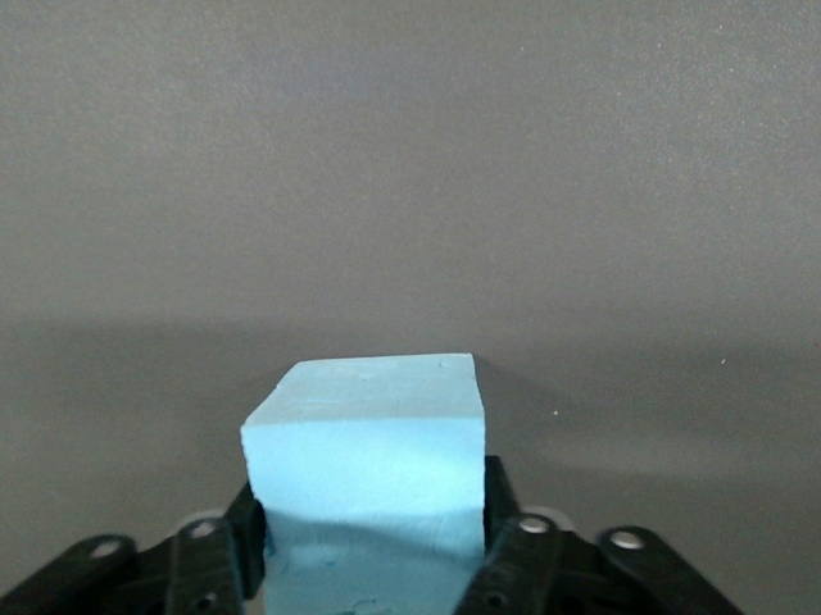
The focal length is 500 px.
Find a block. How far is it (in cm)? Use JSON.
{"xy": [363, 447], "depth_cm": 12.5}
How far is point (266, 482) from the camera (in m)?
0.13
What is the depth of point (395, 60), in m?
0.16
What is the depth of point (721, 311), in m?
0.17
